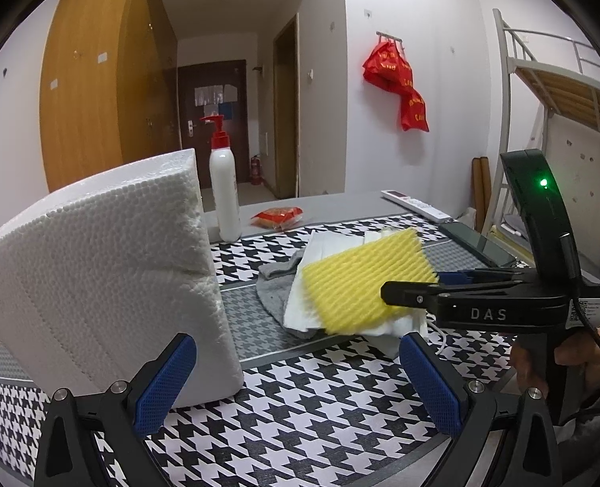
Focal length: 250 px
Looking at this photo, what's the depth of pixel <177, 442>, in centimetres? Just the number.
11.5
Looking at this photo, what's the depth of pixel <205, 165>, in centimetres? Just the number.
347.9
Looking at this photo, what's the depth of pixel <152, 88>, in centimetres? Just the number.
152.7
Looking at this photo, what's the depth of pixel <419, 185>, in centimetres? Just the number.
162.8
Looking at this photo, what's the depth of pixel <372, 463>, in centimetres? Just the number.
10.6
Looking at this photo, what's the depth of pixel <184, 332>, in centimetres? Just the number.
11.4
